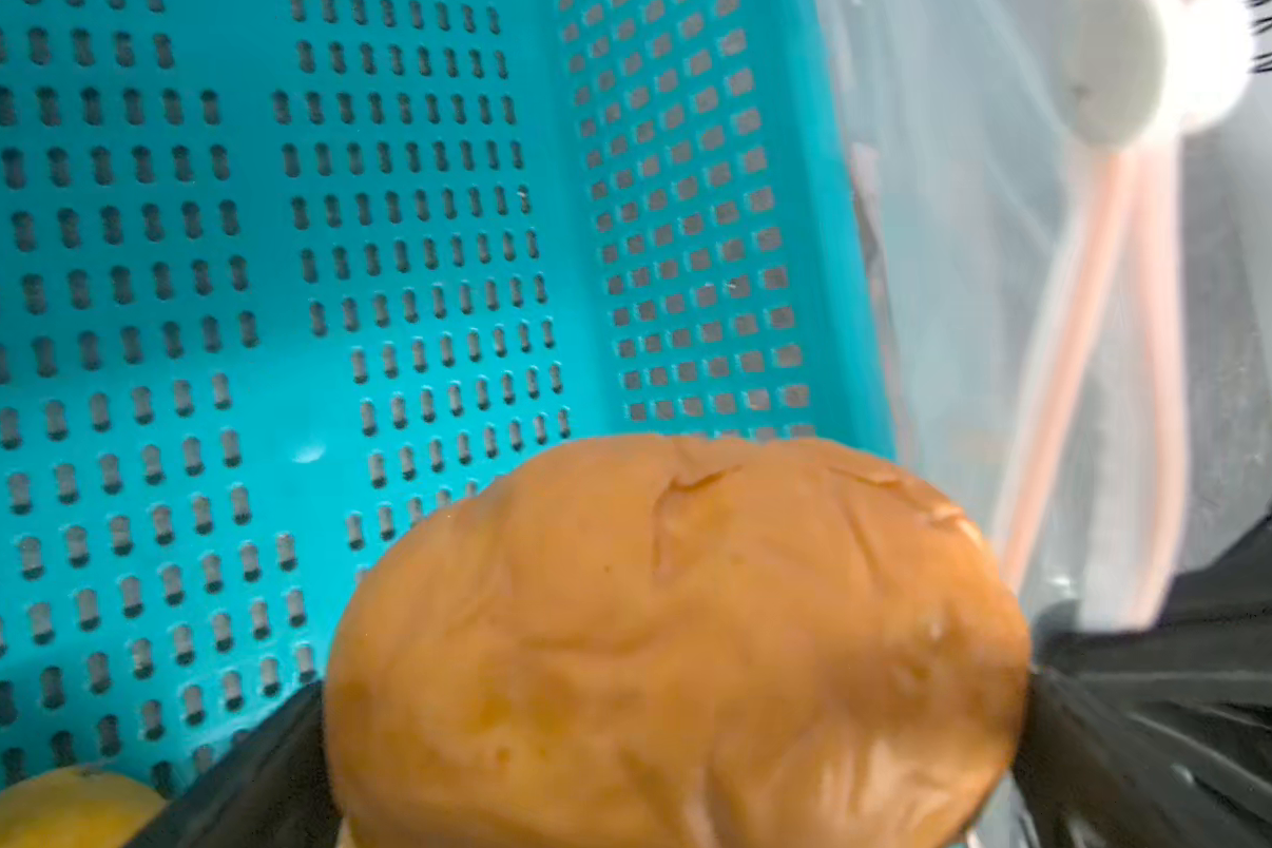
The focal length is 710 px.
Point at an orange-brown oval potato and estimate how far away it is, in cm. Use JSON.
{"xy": [676, 669], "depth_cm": 7.4}
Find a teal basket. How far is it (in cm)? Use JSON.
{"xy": [254, 158], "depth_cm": 20.8}
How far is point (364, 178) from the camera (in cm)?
22.4
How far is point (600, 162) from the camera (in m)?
0.247
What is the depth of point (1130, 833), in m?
0.070
